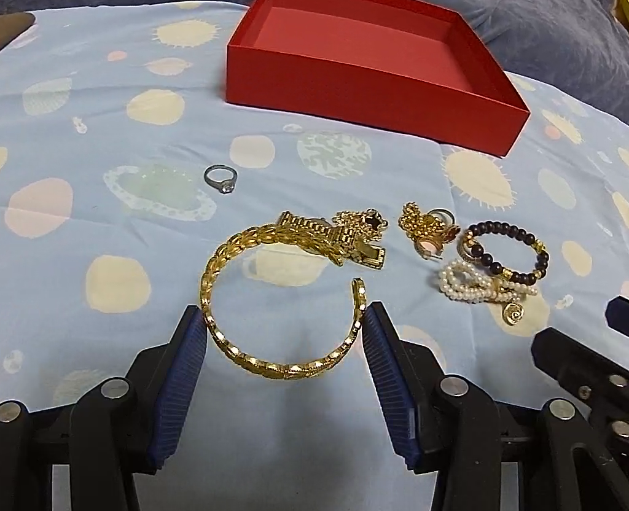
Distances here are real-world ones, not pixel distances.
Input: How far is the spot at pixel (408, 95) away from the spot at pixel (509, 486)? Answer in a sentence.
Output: A straight line from the spot at pixel (408, 95) to the spot at pixel (509, 486) would be 26 centimeters long.
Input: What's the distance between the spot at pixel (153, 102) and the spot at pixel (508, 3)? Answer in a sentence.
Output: Going straight from the spot at pixel (153, 102) to the spot at pixel (508, 3) covers 96 centimeters.
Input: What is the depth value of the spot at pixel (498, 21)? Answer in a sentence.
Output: The distance from the camera to the spot at pixel (498, 21) is 72 centimeters.
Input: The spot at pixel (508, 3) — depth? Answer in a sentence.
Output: The z-distance from the camera to the spot at pixel (508, 3) is 73 centimeters.
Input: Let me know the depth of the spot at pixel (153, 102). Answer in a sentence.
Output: The distance between the lens and the spot at pixel (153, 102) is 25 centimeters.
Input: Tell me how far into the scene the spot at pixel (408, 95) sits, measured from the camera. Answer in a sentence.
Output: The estimated depth of the spot at pixel (408, 95) from the camera is 25 centimeters.
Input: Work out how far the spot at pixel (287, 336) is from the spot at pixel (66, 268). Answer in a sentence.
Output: The distance separating the spot at pixel (287, 336) and the spot at pixel (66, 268) is roughly 12 centimeters.
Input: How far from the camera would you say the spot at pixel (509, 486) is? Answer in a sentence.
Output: Relative to the camera, the spot at pixel (509, 486) sits at a depth of 15 centimeters.
